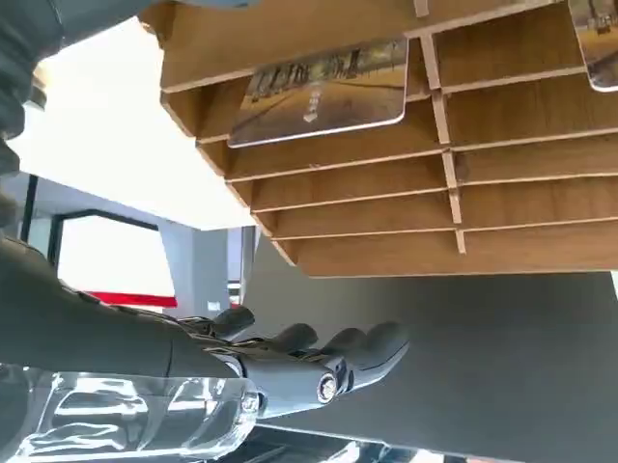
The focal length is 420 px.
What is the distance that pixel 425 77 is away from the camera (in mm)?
147

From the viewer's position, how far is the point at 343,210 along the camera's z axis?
22.3 centimetres

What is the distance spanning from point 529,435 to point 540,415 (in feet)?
0.041

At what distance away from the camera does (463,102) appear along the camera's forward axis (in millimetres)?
165

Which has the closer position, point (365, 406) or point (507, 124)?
point (507, 124)

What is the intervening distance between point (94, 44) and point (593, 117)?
10.71 inches

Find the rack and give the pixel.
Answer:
[470, 193]

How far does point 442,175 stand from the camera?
0.183 meters

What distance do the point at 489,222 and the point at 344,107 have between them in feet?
0.358

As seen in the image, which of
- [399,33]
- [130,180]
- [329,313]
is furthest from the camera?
[130,180]

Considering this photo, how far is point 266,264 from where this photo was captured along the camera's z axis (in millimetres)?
342

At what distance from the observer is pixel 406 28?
0.416 feet

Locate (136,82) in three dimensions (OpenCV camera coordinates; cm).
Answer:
(-12.4, -10.7, 29.7)

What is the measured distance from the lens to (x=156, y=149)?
0.408 m

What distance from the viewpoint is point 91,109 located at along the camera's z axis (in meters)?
0.335

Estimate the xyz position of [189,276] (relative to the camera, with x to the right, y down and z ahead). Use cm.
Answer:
(-41.4, 15.6, 144.1)

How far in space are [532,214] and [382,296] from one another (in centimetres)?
12.6

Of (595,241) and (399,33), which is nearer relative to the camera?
(399,33)
